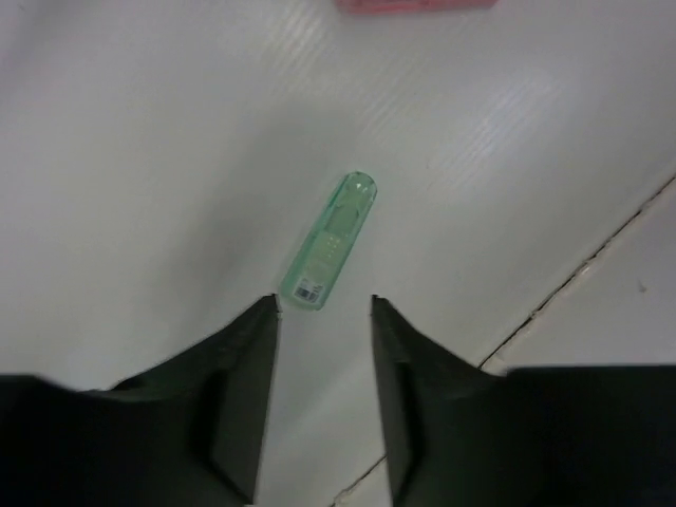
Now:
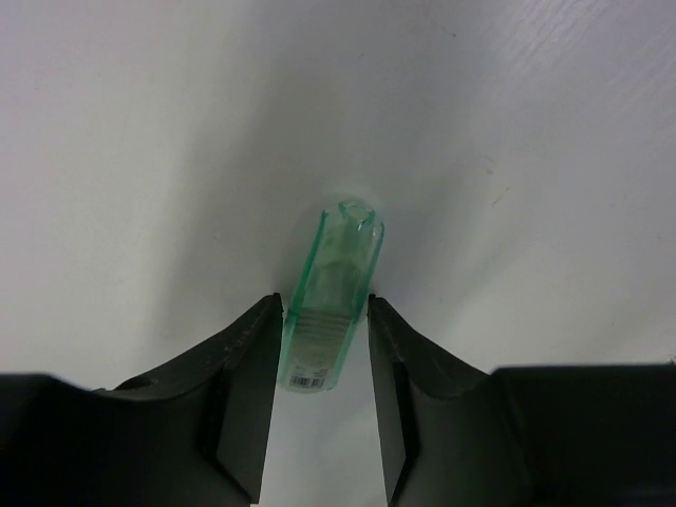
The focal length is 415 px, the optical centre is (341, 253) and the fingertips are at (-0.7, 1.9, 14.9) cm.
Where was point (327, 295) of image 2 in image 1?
[336, 226]
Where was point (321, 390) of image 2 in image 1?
[314, 304]
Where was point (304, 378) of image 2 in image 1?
[306, 290]
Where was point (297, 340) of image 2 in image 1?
[308, 256]
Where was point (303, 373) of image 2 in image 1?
[306, 285]
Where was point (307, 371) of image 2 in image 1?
[310, 284]
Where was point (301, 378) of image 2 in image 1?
[304, 290]
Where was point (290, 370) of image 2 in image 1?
[298, 282]
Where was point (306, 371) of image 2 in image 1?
[309, 284]
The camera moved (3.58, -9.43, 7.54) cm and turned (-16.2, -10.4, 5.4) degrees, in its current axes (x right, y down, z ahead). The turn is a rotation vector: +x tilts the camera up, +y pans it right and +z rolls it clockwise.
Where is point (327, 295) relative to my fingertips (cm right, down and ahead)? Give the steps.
In image 1: (336, 226)
Lens distortion: small
Corrected for the turn = (336, 226) rotated by (16.2, 10.4, -5.4) degrees = (406, 98)
Parallax in y = 98 - 295 = -197 px
Pixels from centre = 98 - 253 = -155 px
Depth = (focal length · move down - pixels from centre · move ahead) / parallax = (415 · (-9.43) - (-155) · 7.54) / (-197) = (-3913.45 - (-1168.7)) / (-197) = -2744.75 / (-197) = 13.9 cm
Right of the camera = (x - centre x) · depth / focal length = (327 - 341) · 13.9 / 415 = -0.5 cm
Down from the camera = (y - centre y) · depth / focal length = (295 - 253) · 13.9 / 415 = 1.4 cm
Offset = (right, down, depth) - fingertips = (-0.5, 1.4, 13.9) - (-0.7, 1.9, 14.9) = (0.2, -0.5, -1.0) cm
Between the fingers? maybe
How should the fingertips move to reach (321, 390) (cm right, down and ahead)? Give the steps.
In image 1: (314, 304)
Lens distortion: small
Corrected for the turn = (314, 304) rotated by (16.2, 10.4, -5.4) degrees = (389, 184)
Parallax in y = 184 - 390 = -206 px
Pixels from centre = 184 - 253 = -69 px
Depth = (focal length · move down - pixels from centre · move ahead) / parallax = (415 · (-9.43) - (-69) · 7.54) / (-206) = (-3913.45 - (-520.26)) / (-206) = -3393.19 / (-206) = 16.5 cm
Right of the camera = (x - centre x) · depth / focal length = (321 - 341) · 16.5 / 415 = -0.8 cm
Down from the camera = (y - centre y) · depth / focal length = (390 - 253) · 16.5 / 415 = 5.4 cm
Offset = (right, down, depth) - fingertips = (-0.8, 5.4, 16.5) - (-0.7, 1.9, 14.9) = (-0.1, 3.5, 1.6) cm
Between the fingers? no
